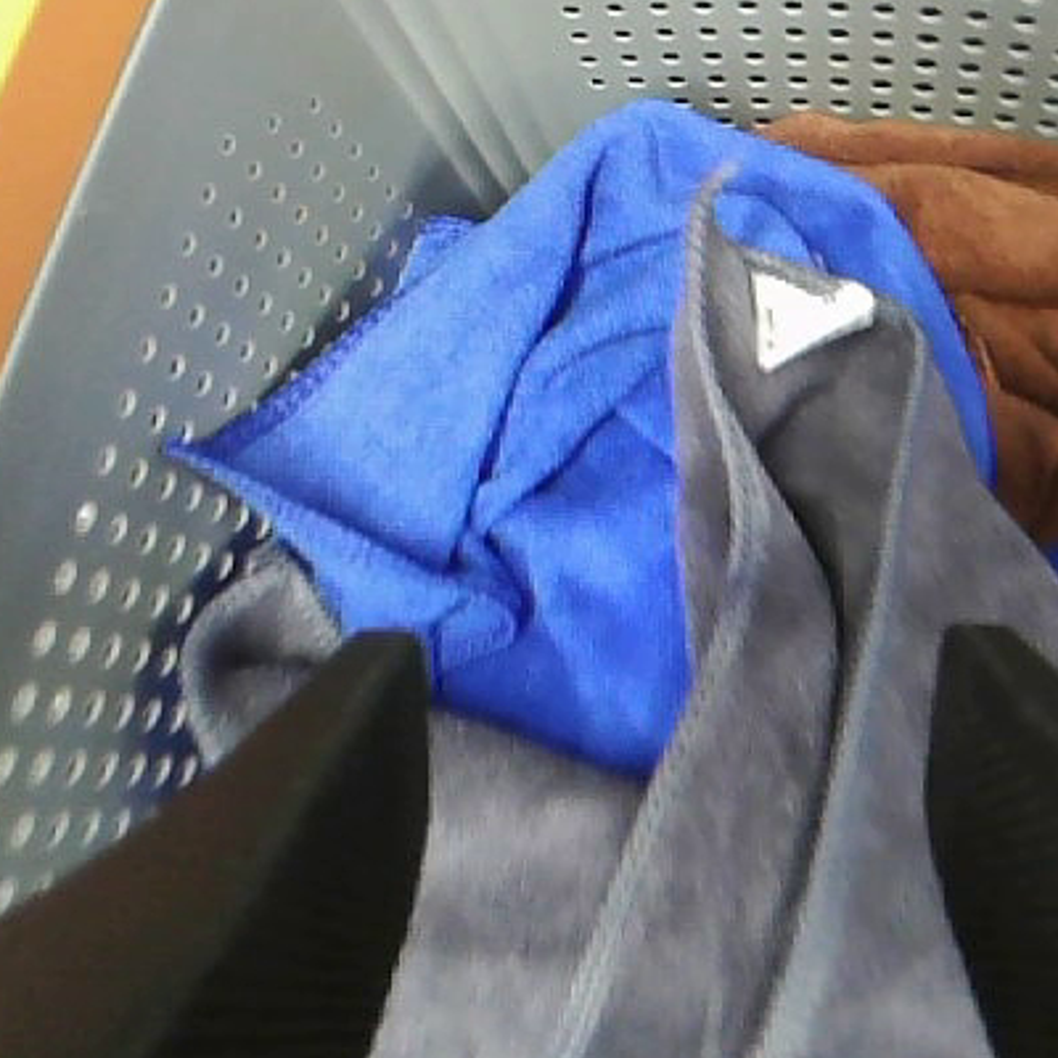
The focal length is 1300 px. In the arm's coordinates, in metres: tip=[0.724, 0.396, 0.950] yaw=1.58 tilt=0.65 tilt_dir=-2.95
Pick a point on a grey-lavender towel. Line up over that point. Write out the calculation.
Grey-lavender towel: pixel (784, 675)
Where the gripper would land: (745, 733)
Offset right in the image ~ 0.007 m
Offset up in the image ~ 0.009 m
Image right, in the arm's axes = (cos(yaw), sin(yaw)) = (cos(1.58), sin(1.58)) = (-0.009, 1.000)
Image up, in the arm's axes = (-sin(yaw), cos(yaw)) = (-1.000, -0.009)
Move = offset right * image right + offset up * image up = 0.007 * (-0.009, 1.000) + 0.009 * (-1.000, -0.009) = (-0.009, 0.007) m
New position = tip + move = (0.724, 0.396) + (-0.009, 0.007) = (0.715, 0.403) m
Length of the move = sqrt((-0.009)**2 + 0.007**2) = 0.011 m
Lined up to begin with (within 0.02 m)? 0.011 < 0.02, so yes
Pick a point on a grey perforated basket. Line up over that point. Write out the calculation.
Grey perforated basket: pixel (363, 40)
Where the gripper would land: (745, 733)
Offset right in the image ~ -0.081 m
Offset up in the image ~ 0.142 m
Image right, in the arm's axes = (cos(yaw), sin(yaw)) = (cos(1.58), sin(1.58)) = (-0.009, 1.000)
Image up, in the arm's axes = (-sin(yaw), cos(yaw)) = (-1.000, -0.009)
Move = offset right * image right + offset up * image up = -0.081 * (-0.009, 1.000) + 0.142 * (-1.000, -0.009) = (-0.141, -0.082) m
New position = tip + move = (0.724, 0.396) + (-0.141, -0.082) = (0.583, 0.314) m
Length of the move = sqrt((-0.141)**2 + (-0.082)**2) = 0.163 m
Lined up to begin with (within 0.02 m)? 0.163 >= 0.02, so no
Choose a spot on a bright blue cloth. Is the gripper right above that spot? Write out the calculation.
Bright blue cloth: pixel (548, 408)
Where the gripper would land: (745, 733)
Offset right in the image ~ -0.043 m
Offset up in the image ~ 0.065 m
Image right, in the arm's axes = (cos(yaw), sin(yaw)) = (cos(1.58), sin(1.58)) = (-0.009, 1.000)
Image up, in the arm's axes = (-sin(yaw), cos(yaw)) = (-1.000, -0.009)
Move = offset right * image right + offset up * image up = -0.043 * (-0.009, 1.000) + 0.065 * (-1.000, -0.009) = (-0.065, -0.044) m
New position = tip + move = (0.724, 0.396) + (-0.065, -0.044) = (0.659, 0.352) m
Length of the move = sqrt((-0.065)**2 + (-0.044)**2) = 0.078 m
Lined up (within 0.02 m)? 0.078 >= 0.02, so no
